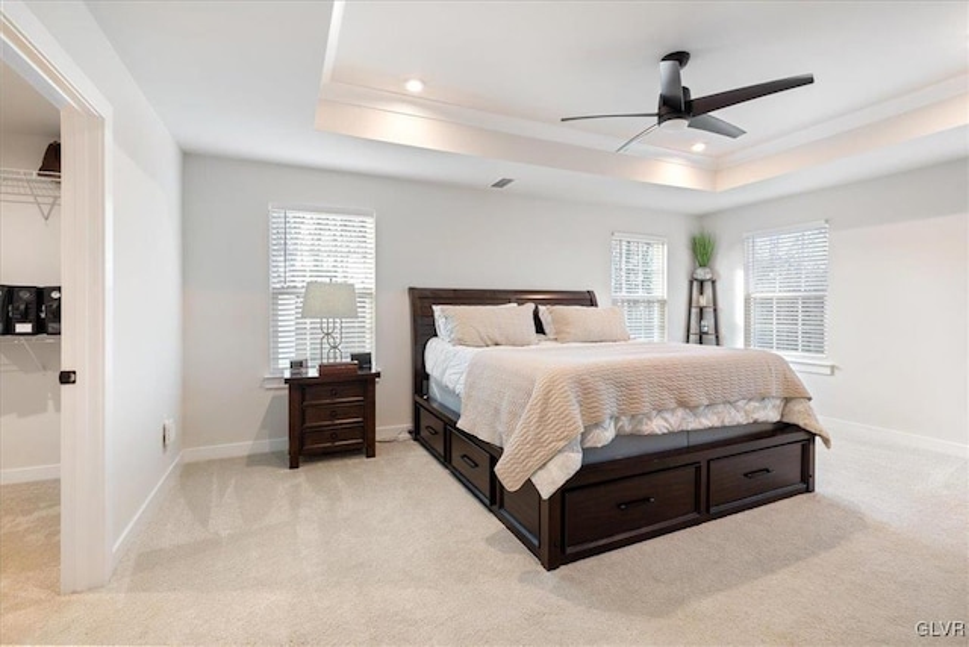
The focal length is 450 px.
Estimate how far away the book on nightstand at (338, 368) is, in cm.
343.0
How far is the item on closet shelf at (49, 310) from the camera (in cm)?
296.3
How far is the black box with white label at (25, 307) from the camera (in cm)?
290.4
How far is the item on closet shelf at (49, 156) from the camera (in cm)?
297.7
